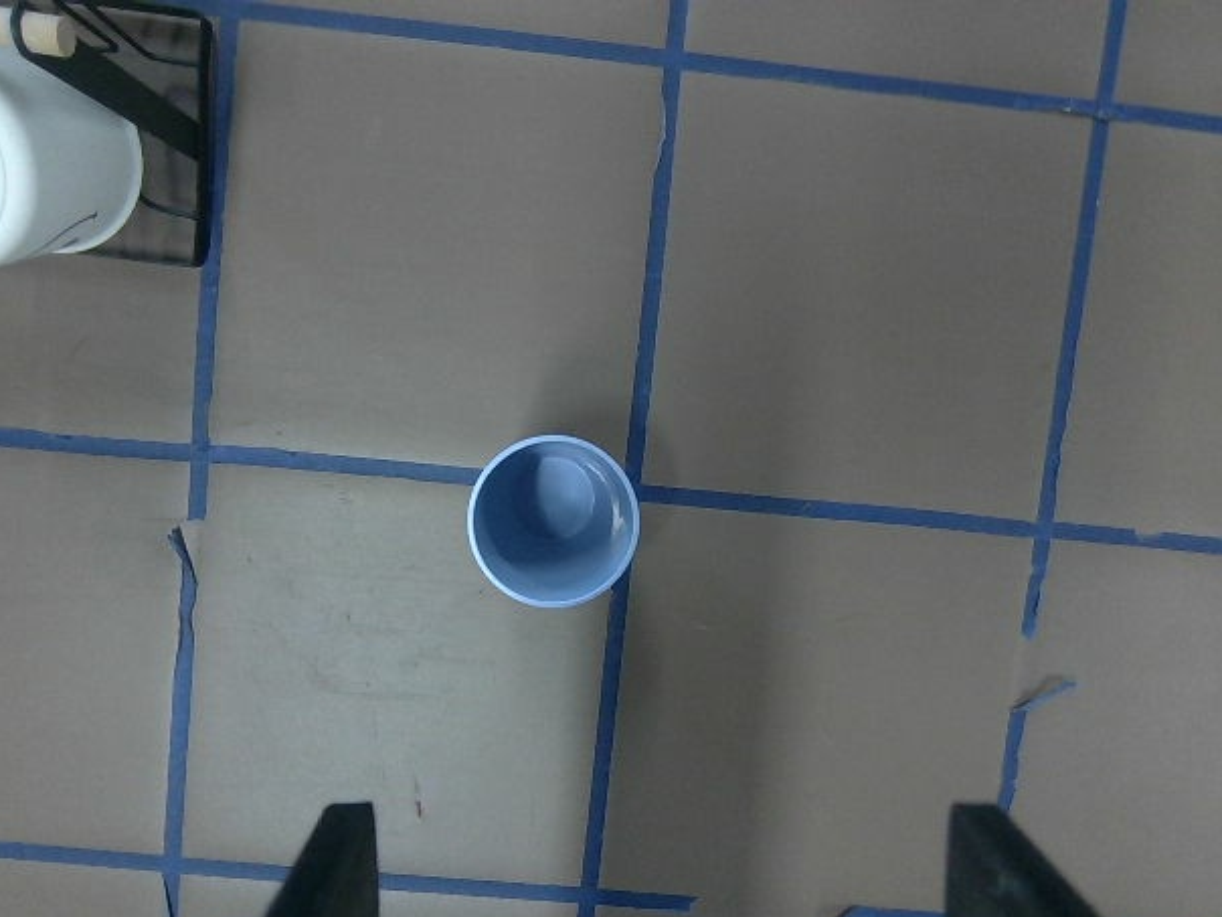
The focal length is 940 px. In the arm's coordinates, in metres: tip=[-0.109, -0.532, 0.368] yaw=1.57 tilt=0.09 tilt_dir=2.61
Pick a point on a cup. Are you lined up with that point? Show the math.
Cup: pixel (551, 505)
Spot straight below the gripper: (586, 594)
Error right in the image ≈ -0.015 m
Error up in the image ≈ 0.037 m
Image right, in the arm's axes = (cos(yaw), sin(yaw)) = (cos(1.57), sin(1.57)) = (0.001, 1.000)
Image up, in the arm's axes = (-sin(yaw), cos(yaw)) = (-1.000, 0.001)
Move = error right * image right + error up * image up = -0.015 * (0.001, 1.000) + 0.037 * (-1.000, 0.001) = (-0.037, -0.015) m
Target = tip + move = (-0.109, -0.532) + (-0.037, -0.015) = (-0.146, -0.547) m
Length of the move = sqrt((-0.037)^2 + (-0.015)^2) = 0.040 m
Lined up (within 0.02 m)? 0.040 >= 0.02, so no
